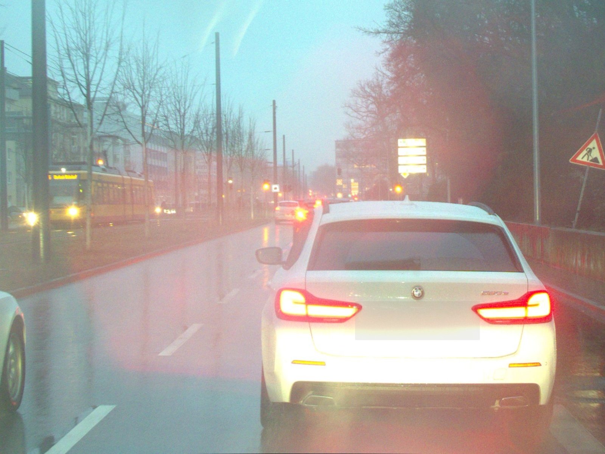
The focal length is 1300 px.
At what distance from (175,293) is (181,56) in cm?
1018

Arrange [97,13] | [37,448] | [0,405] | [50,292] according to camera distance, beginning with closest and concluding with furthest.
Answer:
[37,448], [0,405], [97,13], [50,292]

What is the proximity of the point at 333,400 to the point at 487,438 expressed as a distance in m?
0.86

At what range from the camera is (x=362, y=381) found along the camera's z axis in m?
7.06

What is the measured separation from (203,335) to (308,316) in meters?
0.59

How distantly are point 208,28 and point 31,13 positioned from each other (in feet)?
7.48

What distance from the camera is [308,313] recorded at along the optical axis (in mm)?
7163

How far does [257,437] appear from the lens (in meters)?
7.08

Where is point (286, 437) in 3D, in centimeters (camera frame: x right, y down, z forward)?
(-9, 114, 709)

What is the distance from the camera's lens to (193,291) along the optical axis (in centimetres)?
719

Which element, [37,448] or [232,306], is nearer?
[232,306]

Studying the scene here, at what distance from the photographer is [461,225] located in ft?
23.7

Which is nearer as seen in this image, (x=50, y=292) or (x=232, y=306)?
(x=232, y=306)

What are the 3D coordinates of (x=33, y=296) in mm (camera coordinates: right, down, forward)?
(-3966, 1018, 19066)

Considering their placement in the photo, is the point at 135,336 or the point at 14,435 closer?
the point at 135,336

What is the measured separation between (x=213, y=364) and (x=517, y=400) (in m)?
1.67

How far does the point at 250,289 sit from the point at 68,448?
5.54 feet

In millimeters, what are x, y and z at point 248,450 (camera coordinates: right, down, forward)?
(-299, 1235, 7206)

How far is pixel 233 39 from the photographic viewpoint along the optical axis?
16860 millimetres

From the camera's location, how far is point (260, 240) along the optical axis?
7.17 meters

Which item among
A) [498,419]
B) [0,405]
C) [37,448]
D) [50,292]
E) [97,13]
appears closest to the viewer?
[498,419]

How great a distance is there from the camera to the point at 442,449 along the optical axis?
7.00 m

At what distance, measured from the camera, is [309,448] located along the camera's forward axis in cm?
701
